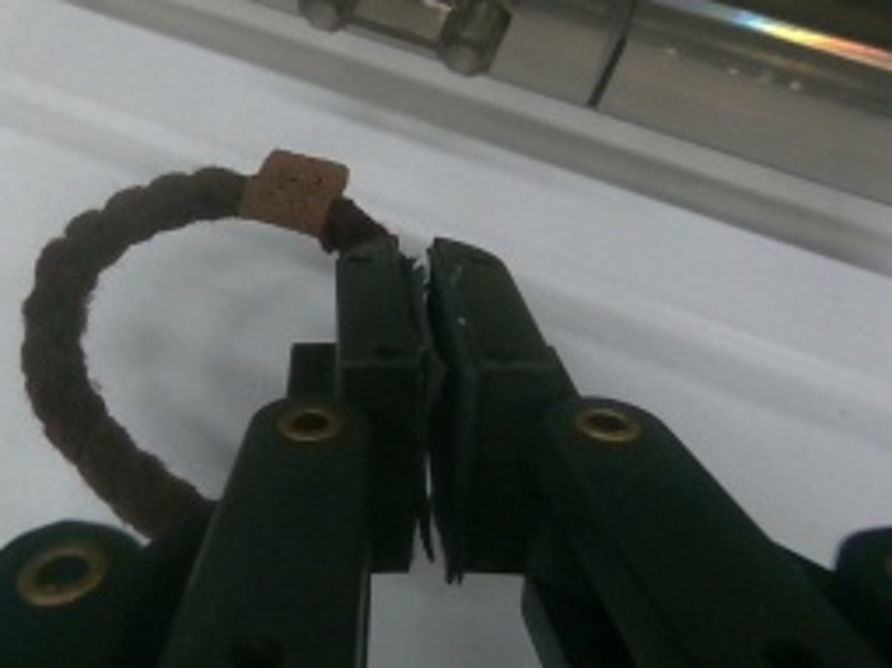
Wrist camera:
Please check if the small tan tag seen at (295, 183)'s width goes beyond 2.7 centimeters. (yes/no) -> no
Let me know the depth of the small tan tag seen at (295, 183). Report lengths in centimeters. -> 10.4 centimeters
